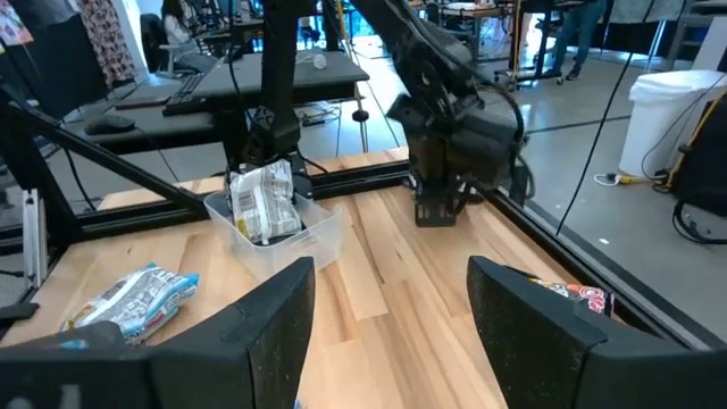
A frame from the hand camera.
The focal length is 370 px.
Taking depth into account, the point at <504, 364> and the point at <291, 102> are 22.3 inches apart.
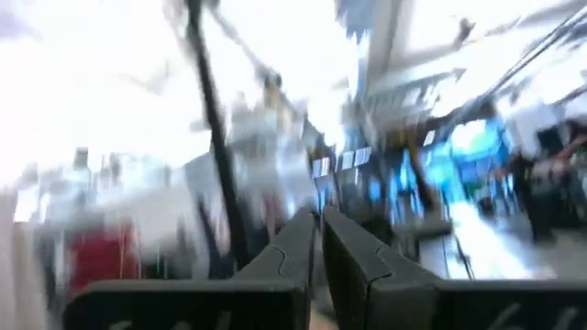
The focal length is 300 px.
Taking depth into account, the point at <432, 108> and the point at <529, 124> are 49.1 inches apart.
